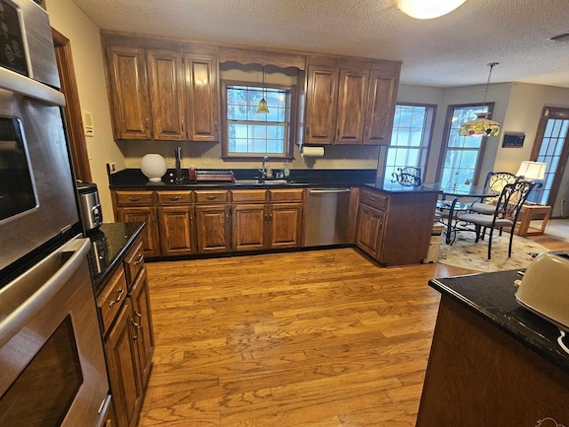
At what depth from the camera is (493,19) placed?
2.40 metres

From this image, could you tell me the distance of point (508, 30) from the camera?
2.62 meters

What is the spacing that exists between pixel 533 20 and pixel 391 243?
2309 mm

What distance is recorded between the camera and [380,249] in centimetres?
325

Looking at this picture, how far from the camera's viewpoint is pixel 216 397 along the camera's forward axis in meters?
1.53

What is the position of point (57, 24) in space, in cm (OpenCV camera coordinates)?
(-163, -136, 192)

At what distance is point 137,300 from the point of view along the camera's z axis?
4.59ft

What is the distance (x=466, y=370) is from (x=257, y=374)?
1.20m

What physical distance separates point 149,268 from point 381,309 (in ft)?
7.99

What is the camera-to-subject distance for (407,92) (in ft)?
17.0

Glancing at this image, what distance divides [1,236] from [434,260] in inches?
151

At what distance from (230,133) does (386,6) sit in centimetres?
217

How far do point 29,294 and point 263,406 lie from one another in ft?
4.60

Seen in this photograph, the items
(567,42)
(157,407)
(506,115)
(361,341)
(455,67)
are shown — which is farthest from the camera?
(506,115)

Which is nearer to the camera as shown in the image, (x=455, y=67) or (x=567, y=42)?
(x=567, y=42)

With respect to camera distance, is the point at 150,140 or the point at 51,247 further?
the point at 150,140

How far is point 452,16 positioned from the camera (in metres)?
2.36

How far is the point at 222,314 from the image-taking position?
2.27 meters

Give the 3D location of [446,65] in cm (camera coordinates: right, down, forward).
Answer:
(219, -200, 380)

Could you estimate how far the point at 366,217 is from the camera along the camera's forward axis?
3.49m

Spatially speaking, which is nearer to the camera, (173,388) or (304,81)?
(173,388)

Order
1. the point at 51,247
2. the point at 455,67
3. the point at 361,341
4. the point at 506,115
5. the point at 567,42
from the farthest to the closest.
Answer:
1. the point at 506,115
2. the point at 455,67
3. the point at 567,42
4. the point at 361,341
5. the point at 51,247

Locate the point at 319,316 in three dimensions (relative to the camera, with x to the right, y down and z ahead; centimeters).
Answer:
(29, 86, 231)
